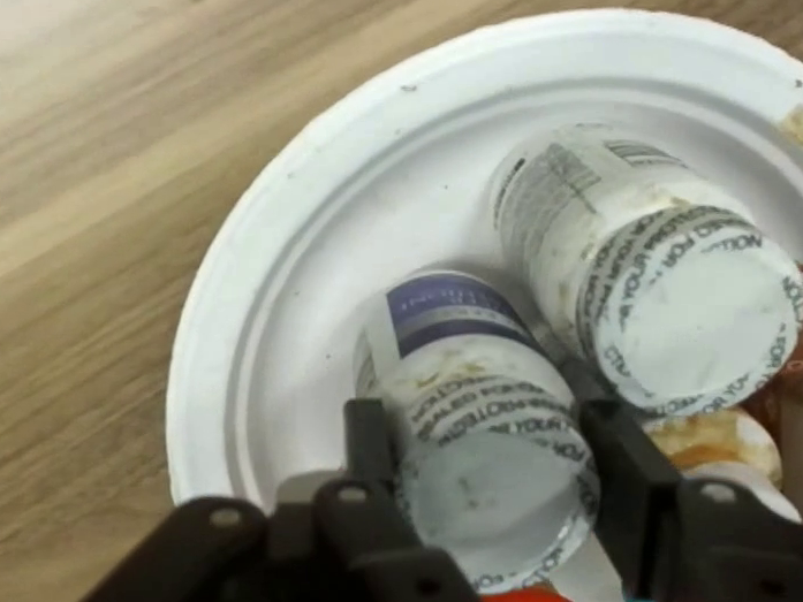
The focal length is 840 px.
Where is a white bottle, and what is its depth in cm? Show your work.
Position in the image: (668, 290)
Opposite edges: (567, 343), (716, 185)
Span in pixels = √((716 − 567)² + (343 − 185)²) = 217 px
Actual span ≈ 4.1 cm
Depth = focal length × actual span ÷ span in pixels = 840 × 4.1 ÷ 217 = 15.9 cm
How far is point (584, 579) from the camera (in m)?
0.279
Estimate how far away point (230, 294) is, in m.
0.217
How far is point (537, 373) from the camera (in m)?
0.169
